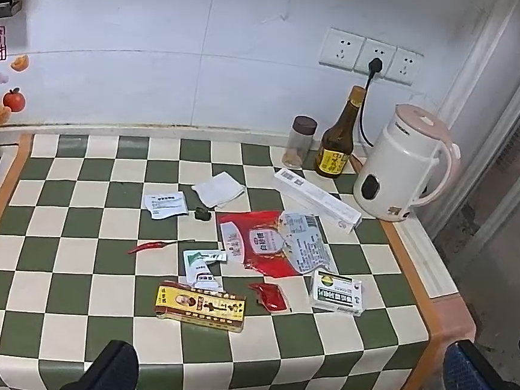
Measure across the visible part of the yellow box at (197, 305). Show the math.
Real span ≈ 14.5 cm
Edges: (155, 297), (244, 315)
Span in the image = sqrt((244 - 155)^2 + (315 - 297)^2) = 91 px
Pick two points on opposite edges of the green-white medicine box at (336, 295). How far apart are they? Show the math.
Real span ≈ 7.0 cm
Edges: (334, 312), (339, 275)
Span in the image = sqrt((339 - 334)^2 + (312 - 275)^2) = 37 px
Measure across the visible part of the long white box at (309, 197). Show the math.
Real span ≈ 22.0 cm
Edges: (273, 176), (356, 225)
Span in the image = sqrt((356 - 273)^2 + (225 - 176)^2) = 96 px
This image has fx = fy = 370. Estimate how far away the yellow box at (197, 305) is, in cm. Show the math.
Distance = focal length * real span / span in the image = 370 * 14.5 / 91 = 59.0 cm
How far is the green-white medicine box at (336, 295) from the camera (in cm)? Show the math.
Distance = focal length * real span / span in the image = 370 * 7.0 / 37 = 70.0 cm
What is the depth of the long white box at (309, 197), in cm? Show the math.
Distance = focal length * real span / span in the image = 370 * 22.0 / 96 = 84.8 cm
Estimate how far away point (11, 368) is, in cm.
40.9
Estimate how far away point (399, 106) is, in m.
0.744
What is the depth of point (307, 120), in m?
0.841
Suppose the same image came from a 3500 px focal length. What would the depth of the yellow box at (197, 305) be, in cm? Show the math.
Distance = focal length * real span / span in the image = 3500 * 14.5 / 91 = 557.7 cm
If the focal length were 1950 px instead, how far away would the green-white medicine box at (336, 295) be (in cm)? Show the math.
Distance = focal length * real span / span in the image = 1950 * 7.0 / 37 = 368.9 cm
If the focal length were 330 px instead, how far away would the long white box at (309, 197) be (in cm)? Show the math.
Distance = focal length * real span / span in the image = 330 * 22.0 / 96 = 75.6 cm
